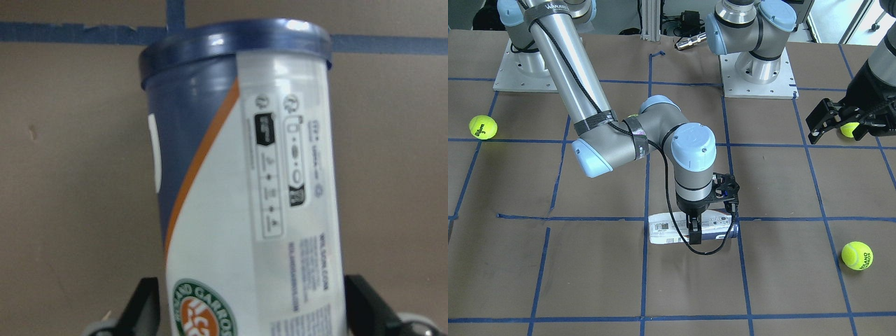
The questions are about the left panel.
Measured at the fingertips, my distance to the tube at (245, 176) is 0.082 metres.
